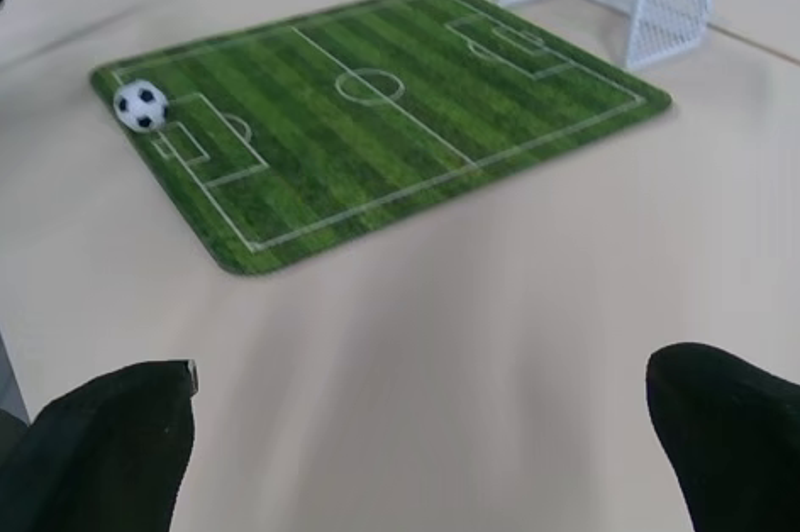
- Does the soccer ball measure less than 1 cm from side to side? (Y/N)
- N.
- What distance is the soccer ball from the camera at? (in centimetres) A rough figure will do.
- Roughly 31 cm.
